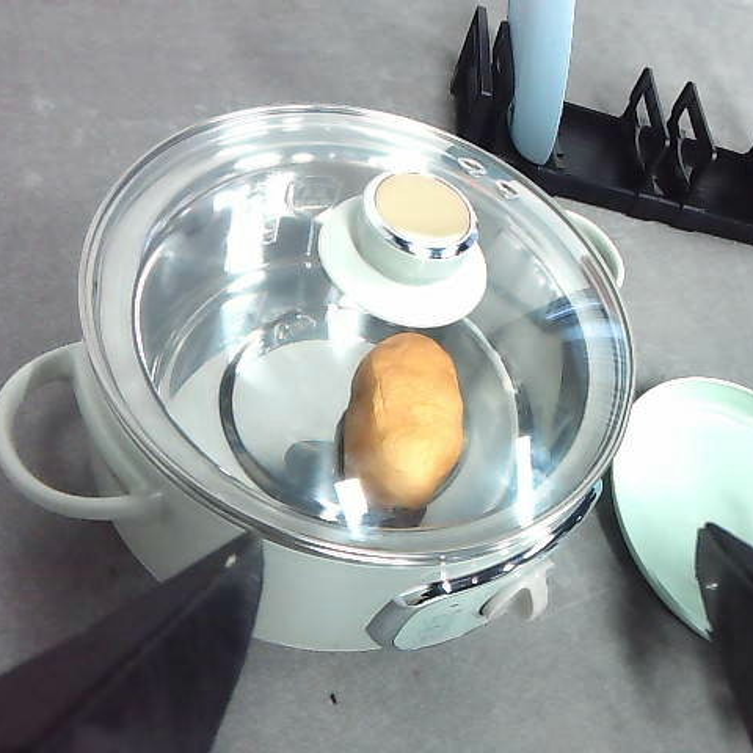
**Question:** What planar move lines the claw up with the lid at (x=280, y=239), no forward motion?
**Answer:** left 111 millimetres; up 6 millimetres

**Question:** How far should the end effector advance along its axis to be level with the lid at (x=280, y=239)?
**Answer:** 284 millimetres

